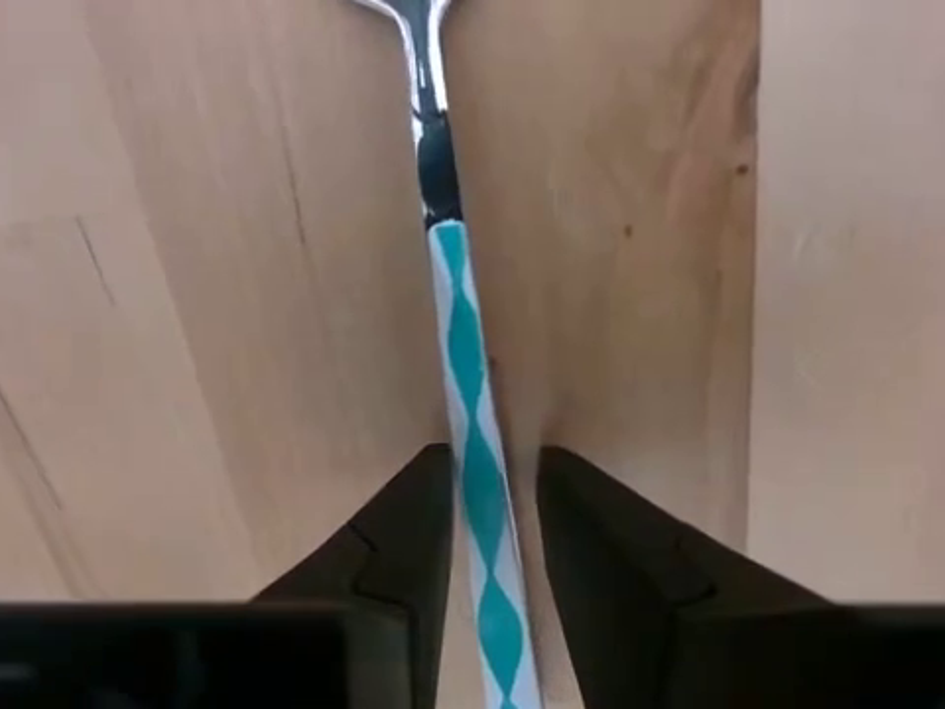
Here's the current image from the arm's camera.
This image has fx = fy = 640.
The picture puts the fork at (x=453, y=296) at a depth of 9.8 cm.
From the wrist cam's viewpoint, getting the tool on the fork at (x=453, y=296) means going up.
I need to move sideways to line up with the fork at (x=453, y=296), and the move is 0.9 cm left.
